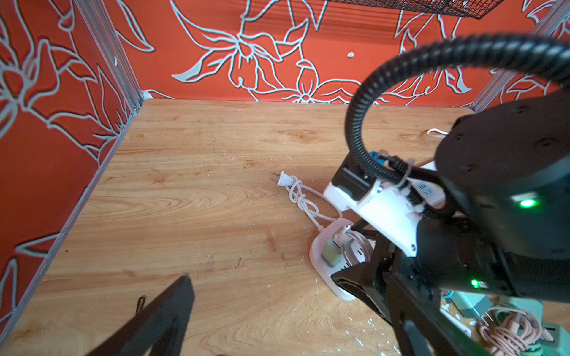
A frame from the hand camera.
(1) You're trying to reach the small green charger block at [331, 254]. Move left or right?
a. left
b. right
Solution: b
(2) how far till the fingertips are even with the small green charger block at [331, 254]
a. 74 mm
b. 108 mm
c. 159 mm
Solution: c
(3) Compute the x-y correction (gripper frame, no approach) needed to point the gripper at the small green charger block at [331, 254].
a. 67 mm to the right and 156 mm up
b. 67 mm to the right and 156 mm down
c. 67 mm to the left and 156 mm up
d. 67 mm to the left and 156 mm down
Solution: b
